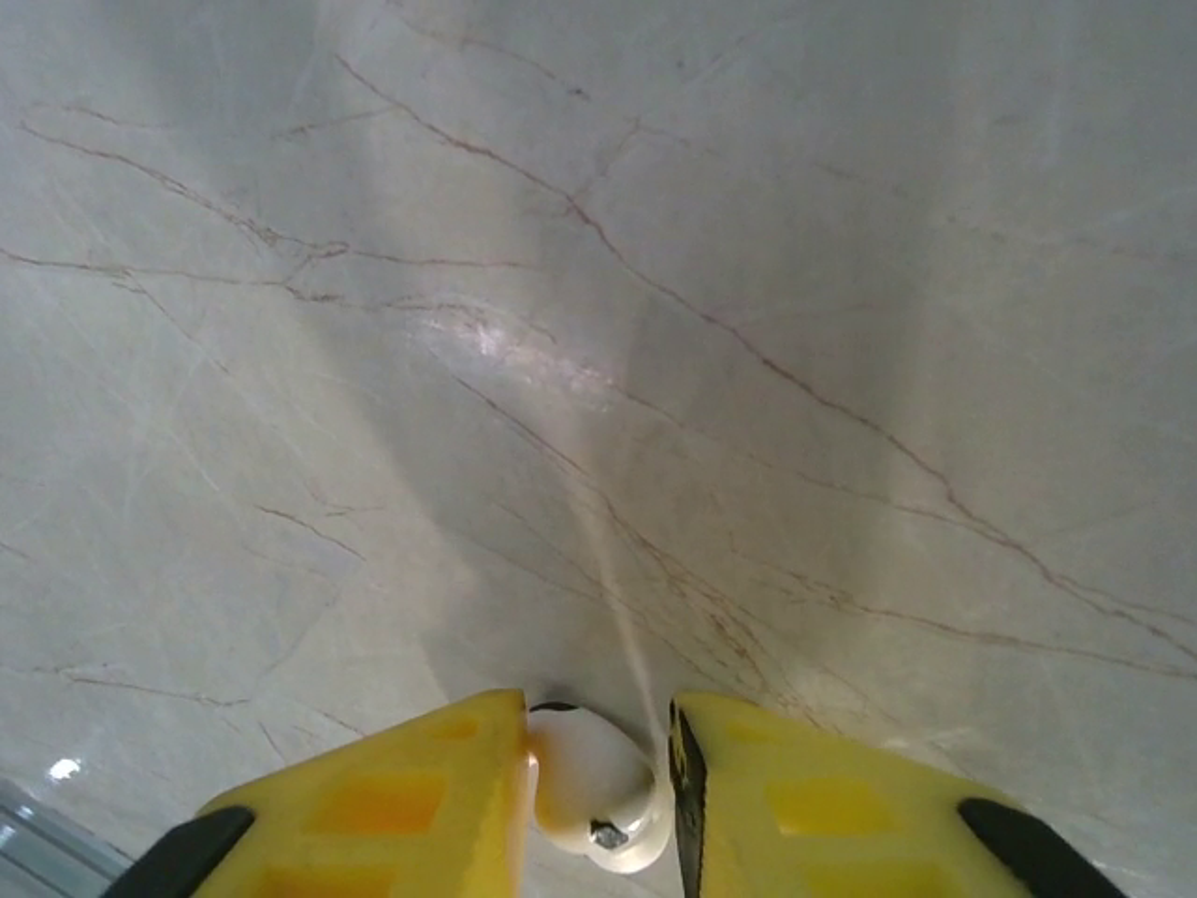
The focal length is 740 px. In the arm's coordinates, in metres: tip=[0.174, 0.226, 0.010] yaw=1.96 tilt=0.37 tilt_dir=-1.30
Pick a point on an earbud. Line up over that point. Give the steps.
Earbud: at (590, 786)
Where the gripper would land: (604, 722)
Gap right in the picture ≈ 0.000 m
Gap up in the picture ≈ -0.006 m
Picture right, in the arm's axes = (cos(yaw), sin(yaw)) = (cos(1.96), sin(1.96)) = (-0.379, 0.925)
Picture up, in the arm's axes = (-sin(yaw), cos(yaw)) = (-0.925, -0.379)
Move = gap right × picture right + gap up × picture up = 0.000 × (-0.379, 0.925) + (-0.006) × (-0.925, -0.379) = (0.006, 0.002) m
Target = tip + move = (0.174, 0.226) + (0.006, 0.002) = (0.180, 0.228) m
Distance to move = √(0.006² + 0.002²) = 0.006 m
Lined up before the move (within 0.02 m)? 0.006 < 0.02, so yes
